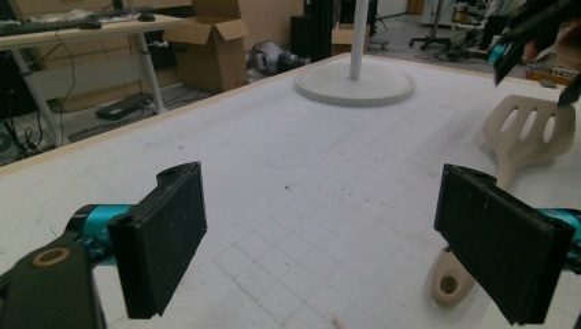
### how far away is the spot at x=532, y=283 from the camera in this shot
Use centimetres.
Roughly 6.2 cm.

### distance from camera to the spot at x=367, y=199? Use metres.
Roughly 0.272 m.

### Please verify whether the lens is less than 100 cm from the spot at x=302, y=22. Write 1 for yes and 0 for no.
0

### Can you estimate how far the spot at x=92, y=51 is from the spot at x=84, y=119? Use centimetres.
Roughly 50.3 cm.

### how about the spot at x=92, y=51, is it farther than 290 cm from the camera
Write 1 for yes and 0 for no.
0

